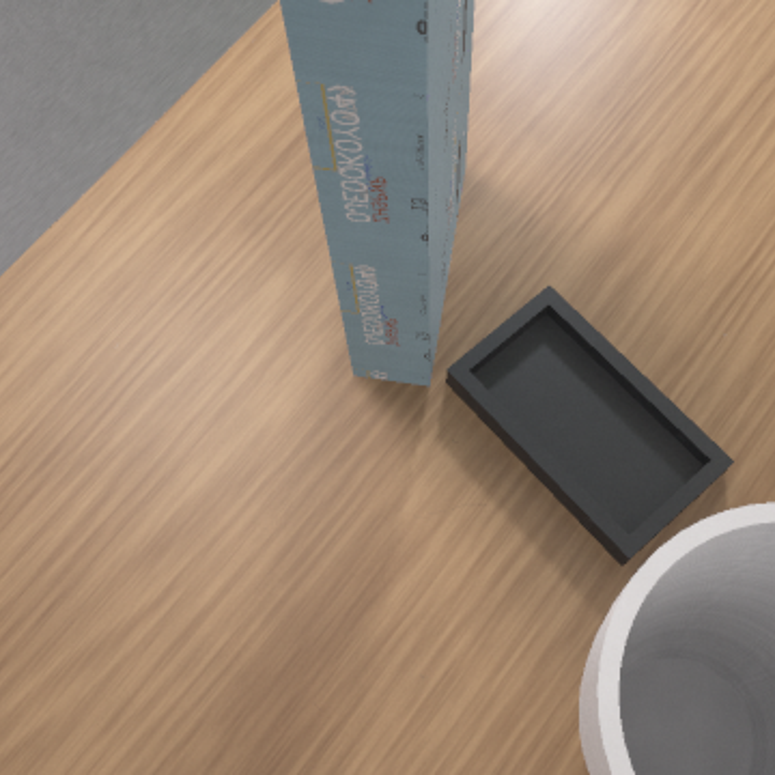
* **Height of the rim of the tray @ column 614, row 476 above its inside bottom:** 0.3 inches
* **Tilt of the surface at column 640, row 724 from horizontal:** 0 deg
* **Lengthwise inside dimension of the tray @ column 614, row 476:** 3.3 inches
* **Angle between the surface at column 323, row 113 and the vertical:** 0 deg
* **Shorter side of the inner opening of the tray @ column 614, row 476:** 1.6 inches
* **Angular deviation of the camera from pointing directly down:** 22 deg
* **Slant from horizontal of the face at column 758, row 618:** 81 deg
